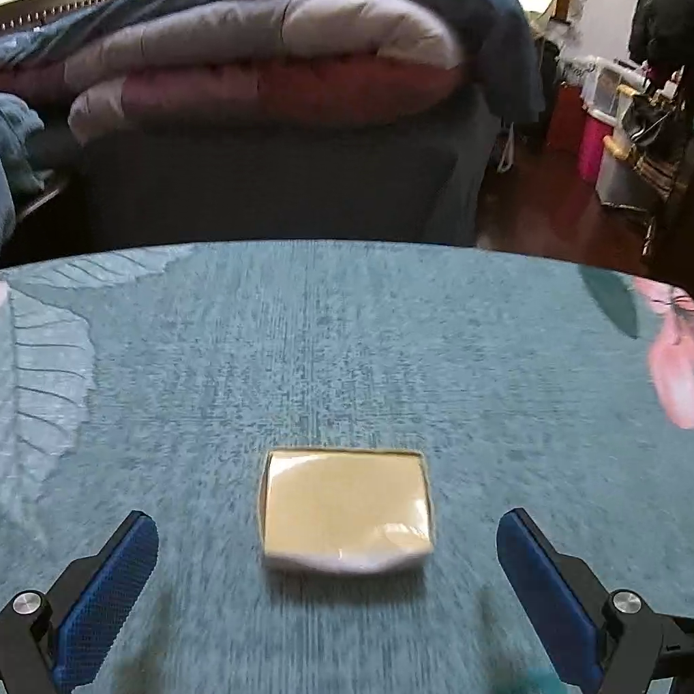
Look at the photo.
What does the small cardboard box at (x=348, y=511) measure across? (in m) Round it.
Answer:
0.05 meters
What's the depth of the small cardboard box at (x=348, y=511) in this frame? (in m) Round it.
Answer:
0.12 meters
